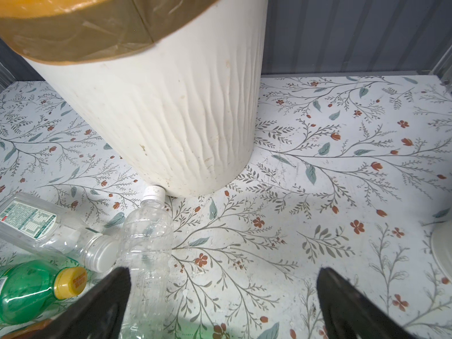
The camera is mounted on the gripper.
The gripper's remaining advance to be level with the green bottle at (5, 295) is 6 centimeters.
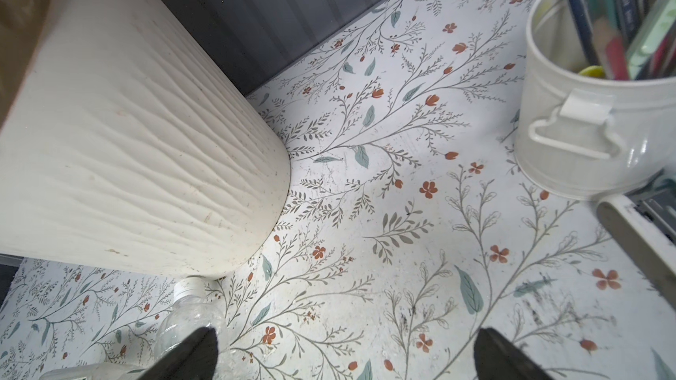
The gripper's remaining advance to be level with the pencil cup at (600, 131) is 7 centimeters.
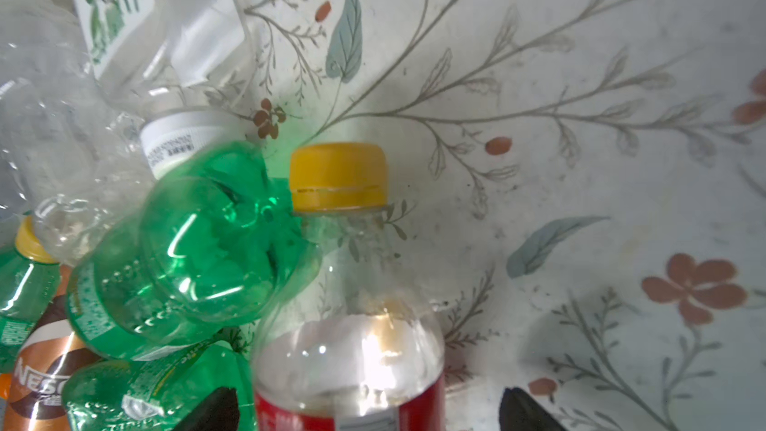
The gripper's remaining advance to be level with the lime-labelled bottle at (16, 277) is 11 centimeters.
